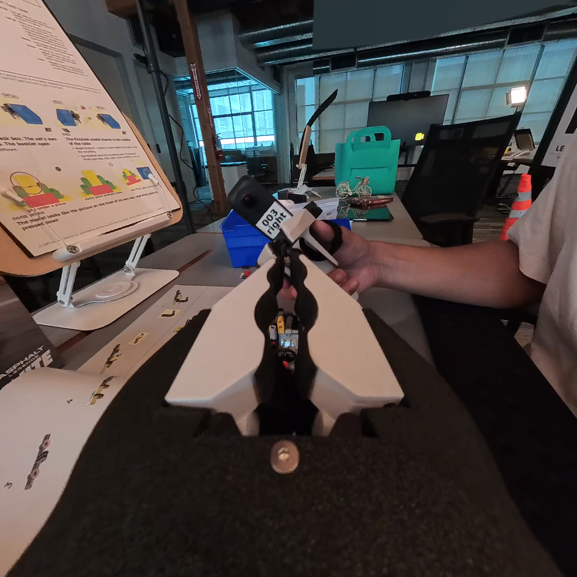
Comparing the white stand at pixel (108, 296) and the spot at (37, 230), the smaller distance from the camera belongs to the spot at (37, 230).
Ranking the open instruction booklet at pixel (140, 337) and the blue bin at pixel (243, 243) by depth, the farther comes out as the blue bin.
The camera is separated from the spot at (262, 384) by seven centimetres.
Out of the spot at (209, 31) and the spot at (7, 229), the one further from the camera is the spot at (209, 31).
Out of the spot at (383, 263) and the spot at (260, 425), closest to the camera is the spot at (260, 425).
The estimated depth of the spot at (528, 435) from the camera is twenty centimetres.
